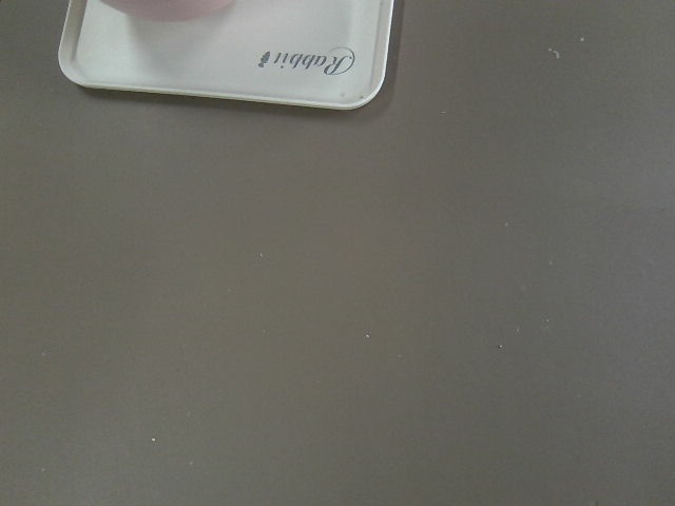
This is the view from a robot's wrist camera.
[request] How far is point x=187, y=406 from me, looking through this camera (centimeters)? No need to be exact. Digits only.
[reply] 41
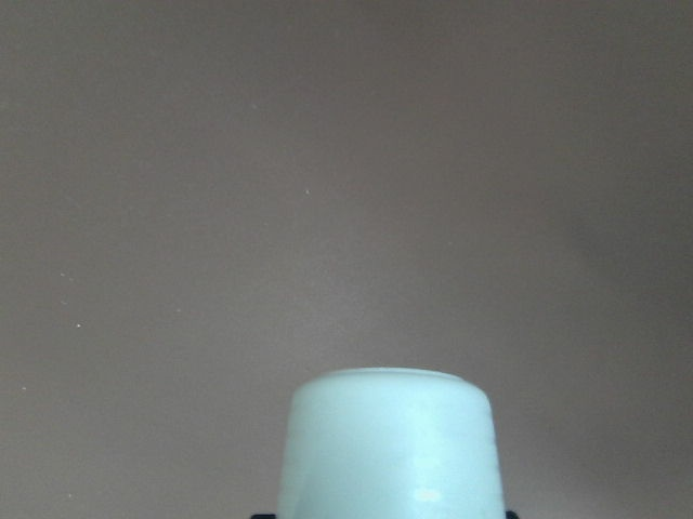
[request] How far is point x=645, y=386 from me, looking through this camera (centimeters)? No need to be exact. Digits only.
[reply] 28
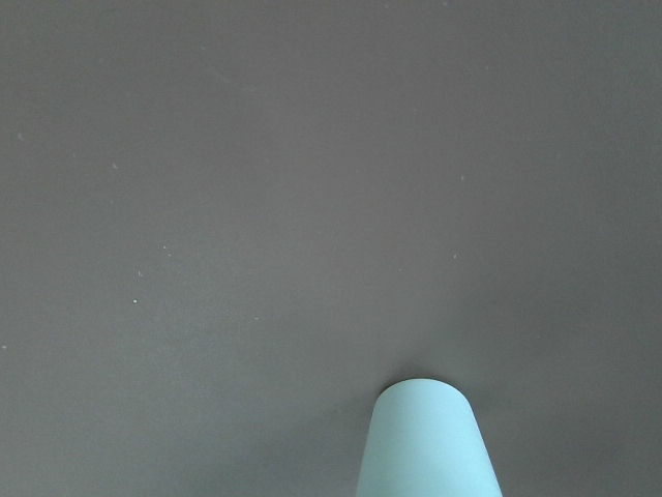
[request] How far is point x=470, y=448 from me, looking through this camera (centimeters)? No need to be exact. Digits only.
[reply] 23
